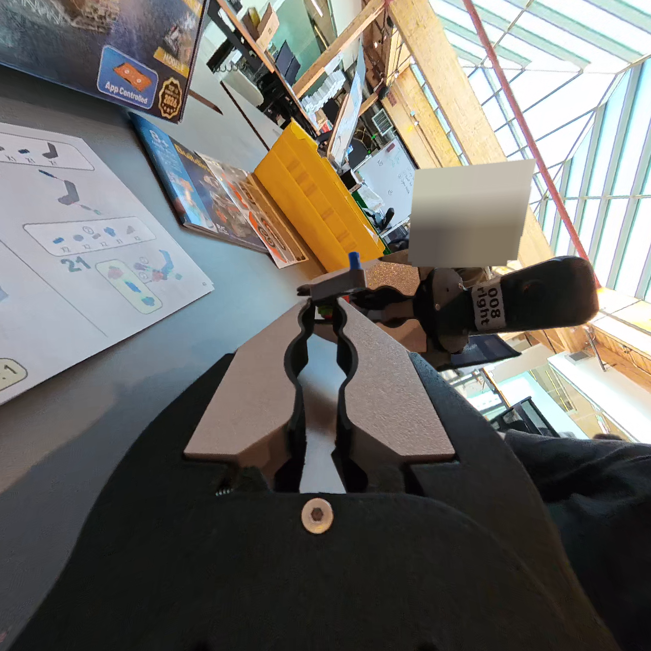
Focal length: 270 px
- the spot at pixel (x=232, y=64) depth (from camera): 3884 millimeters.
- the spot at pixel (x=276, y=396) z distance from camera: 79 millimeters.
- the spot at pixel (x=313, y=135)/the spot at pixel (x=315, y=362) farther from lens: The spot at pixel (x=313, y=135).
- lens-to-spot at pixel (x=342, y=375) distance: 333 millimeters.
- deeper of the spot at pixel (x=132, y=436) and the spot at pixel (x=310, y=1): The spot at pixel (x=310, y=1).
